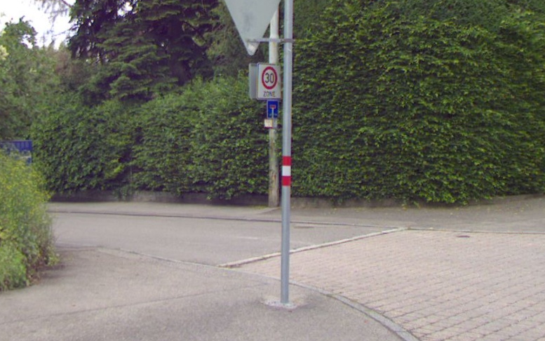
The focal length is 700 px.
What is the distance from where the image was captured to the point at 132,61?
20.7 metres

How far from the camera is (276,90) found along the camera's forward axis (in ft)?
55.9

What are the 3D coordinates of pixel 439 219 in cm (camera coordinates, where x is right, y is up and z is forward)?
(302, -85, 1397)

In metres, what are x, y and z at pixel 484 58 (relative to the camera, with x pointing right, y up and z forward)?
(4.23, 2.24, 15.31)

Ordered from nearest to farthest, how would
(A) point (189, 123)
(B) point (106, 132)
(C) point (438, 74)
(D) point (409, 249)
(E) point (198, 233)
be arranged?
(D) point (409, 249)
(E) point (198, 233)
(C) point (438, 74)
(A) point (189, 123)
(B) point (106, 132)

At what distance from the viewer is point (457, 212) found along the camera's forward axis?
14.7 meters

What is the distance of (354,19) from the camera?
1558cm

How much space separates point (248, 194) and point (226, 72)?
3.46 meters

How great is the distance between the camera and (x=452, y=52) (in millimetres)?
15205

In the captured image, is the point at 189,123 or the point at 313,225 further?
the point at 189,123

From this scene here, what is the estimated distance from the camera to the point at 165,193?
66.0ft

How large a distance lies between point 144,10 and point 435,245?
43.5 ft

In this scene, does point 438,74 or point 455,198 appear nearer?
point 438,74

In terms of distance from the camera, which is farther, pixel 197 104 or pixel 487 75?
pixel 197 104

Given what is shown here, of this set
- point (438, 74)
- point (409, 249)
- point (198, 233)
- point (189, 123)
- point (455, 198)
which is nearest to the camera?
point (409, 249)

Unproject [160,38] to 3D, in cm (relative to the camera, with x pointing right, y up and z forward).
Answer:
(-360, 409, 2215)

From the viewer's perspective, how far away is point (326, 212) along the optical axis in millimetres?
15510

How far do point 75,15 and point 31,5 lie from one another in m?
1.75

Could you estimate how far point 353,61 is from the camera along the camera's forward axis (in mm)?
15791

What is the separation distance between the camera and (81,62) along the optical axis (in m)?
24.6

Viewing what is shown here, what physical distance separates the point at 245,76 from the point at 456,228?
7371 mm

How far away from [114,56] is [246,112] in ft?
19.3

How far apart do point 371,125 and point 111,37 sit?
30.8 ft
